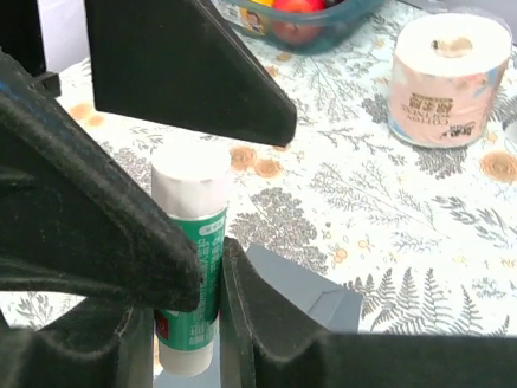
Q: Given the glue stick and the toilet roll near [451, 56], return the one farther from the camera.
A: The toilet roll
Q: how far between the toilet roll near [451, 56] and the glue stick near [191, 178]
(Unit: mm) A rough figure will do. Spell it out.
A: Four hundred sixty millimetres
